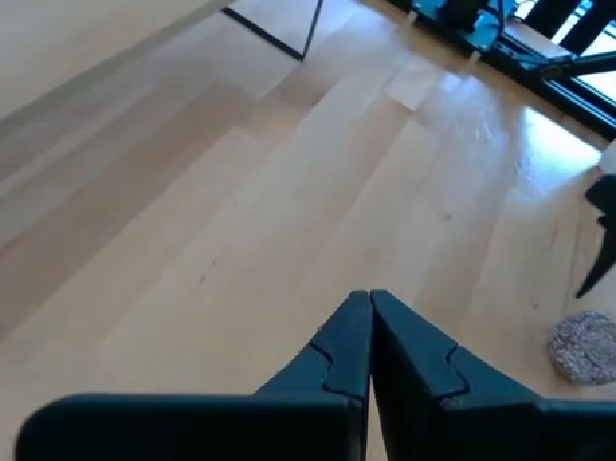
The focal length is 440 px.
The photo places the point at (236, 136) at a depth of 43.0 cm.
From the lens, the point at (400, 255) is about 40.8 cm away.
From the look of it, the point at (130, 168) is 38.0 cm from the camera.
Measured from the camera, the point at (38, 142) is 36.8 cm away.
